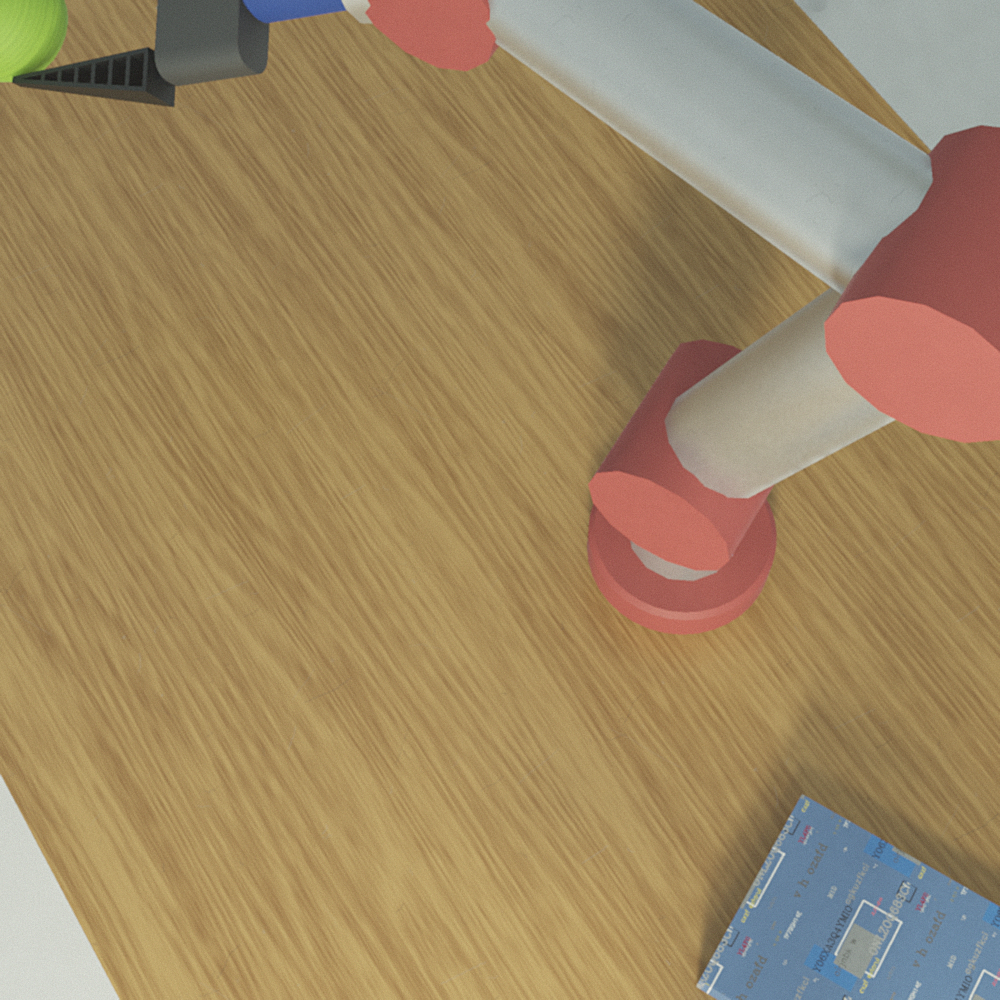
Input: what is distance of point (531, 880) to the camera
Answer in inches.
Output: 44.0in, roughly.
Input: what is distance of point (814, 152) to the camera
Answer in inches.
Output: 31.7in, roughly.
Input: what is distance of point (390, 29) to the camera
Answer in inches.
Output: 38.6in, roughly.
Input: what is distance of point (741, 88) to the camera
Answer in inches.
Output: 32.6in, roughly.
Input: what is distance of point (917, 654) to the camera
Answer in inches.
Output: 46.5in, roughly.
